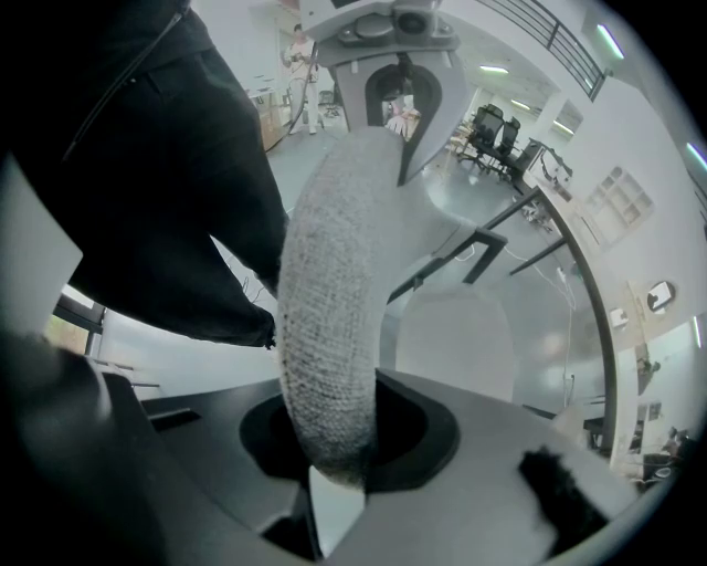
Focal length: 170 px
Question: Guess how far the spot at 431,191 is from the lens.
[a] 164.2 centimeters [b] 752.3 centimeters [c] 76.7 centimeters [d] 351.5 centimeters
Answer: [a]

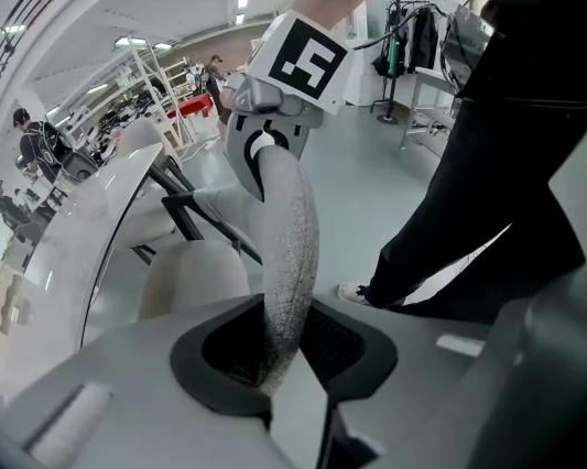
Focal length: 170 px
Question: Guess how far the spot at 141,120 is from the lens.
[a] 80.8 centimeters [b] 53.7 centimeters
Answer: [b]

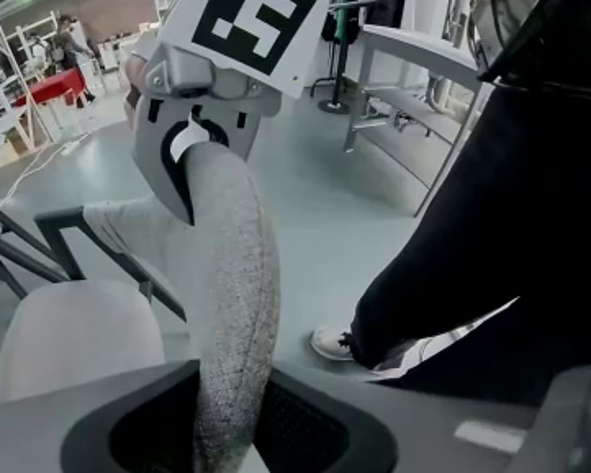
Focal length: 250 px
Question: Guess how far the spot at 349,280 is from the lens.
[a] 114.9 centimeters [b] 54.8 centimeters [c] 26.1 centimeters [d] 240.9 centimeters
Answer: [a]

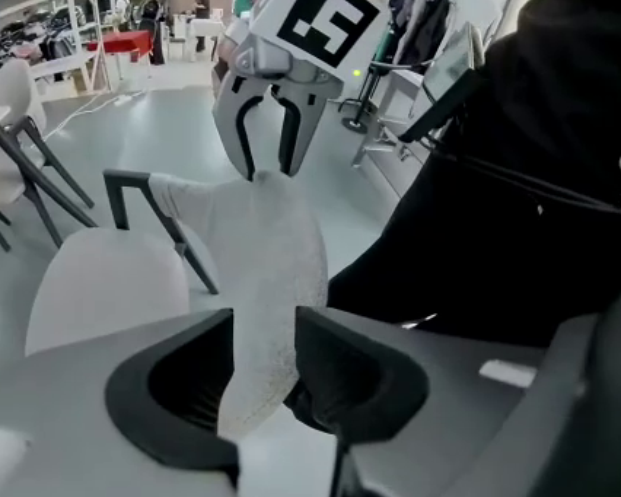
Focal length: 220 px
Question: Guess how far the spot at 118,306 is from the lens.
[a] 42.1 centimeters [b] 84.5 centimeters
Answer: [a]

